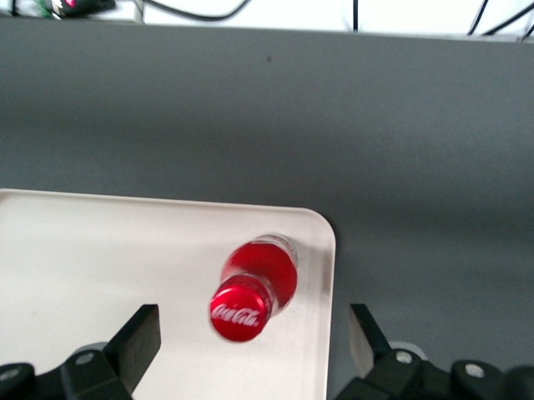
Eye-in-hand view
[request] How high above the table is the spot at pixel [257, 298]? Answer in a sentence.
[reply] It's 18.2 centimetres up.
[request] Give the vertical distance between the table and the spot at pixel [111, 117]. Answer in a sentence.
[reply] Its height is 0.0 centimetres.
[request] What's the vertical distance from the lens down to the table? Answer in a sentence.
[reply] The camera is at 33.6 centimetres.
